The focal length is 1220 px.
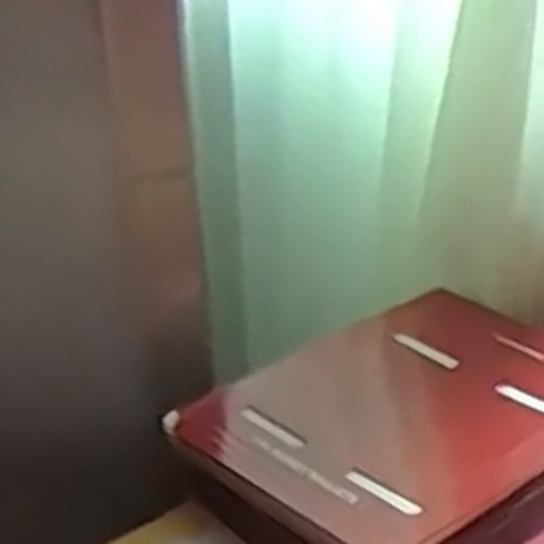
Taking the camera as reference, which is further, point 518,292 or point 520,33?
point 518,292

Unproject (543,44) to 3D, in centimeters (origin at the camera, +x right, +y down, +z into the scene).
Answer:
(17.6, -14.8, 79.9)

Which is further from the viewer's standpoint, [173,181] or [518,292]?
[518,292]

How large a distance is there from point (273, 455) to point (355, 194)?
19.22 inches

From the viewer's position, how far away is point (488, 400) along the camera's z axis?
0.782 m

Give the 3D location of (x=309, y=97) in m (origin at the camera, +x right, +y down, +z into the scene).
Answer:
(0.033, -0.149, 1.071)

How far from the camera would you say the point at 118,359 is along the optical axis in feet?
3.073

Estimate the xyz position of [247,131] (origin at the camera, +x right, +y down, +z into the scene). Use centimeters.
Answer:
(-2.1, -12.3, 110.0)

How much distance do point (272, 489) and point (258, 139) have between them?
1.522 ft

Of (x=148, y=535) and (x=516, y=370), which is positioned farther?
(x=516, y=370)

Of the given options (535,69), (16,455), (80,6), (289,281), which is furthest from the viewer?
(289,281)

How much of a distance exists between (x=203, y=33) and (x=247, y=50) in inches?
5.98

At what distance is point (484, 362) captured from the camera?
32.05 inches

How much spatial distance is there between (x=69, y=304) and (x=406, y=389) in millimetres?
250

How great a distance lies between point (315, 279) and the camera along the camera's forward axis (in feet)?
4.024

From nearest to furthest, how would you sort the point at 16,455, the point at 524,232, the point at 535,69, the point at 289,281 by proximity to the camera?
the point at 535,69 → the point at 524,232 → the point at 16,455 → the point at 289,281

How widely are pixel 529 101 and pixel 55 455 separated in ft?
1.525

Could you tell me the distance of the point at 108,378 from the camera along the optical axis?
3.118 ft

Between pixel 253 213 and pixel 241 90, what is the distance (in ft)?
0.456

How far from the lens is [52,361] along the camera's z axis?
93.4 centimetres

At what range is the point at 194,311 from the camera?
907 millimetres

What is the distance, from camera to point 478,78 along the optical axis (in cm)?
83.2

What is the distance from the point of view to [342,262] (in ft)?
4.000
